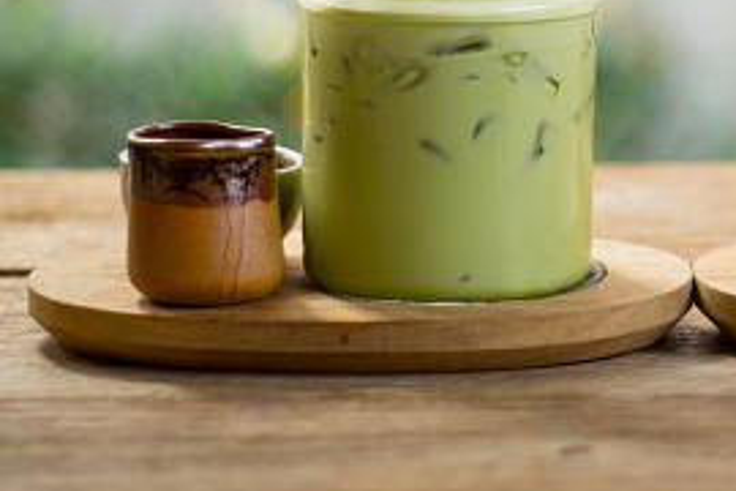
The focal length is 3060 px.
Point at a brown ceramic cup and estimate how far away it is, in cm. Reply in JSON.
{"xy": [203, 214], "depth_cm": 98.8}
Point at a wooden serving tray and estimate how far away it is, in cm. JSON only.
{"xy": [363, 328], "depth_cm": 97.8}
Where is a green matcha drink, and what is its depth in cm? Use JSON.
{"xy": [448, 107], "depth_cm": 99.0}
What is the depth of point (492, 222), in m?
0.997
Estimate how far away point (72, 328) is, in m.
1.000
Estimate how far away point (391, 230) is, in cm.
100.0
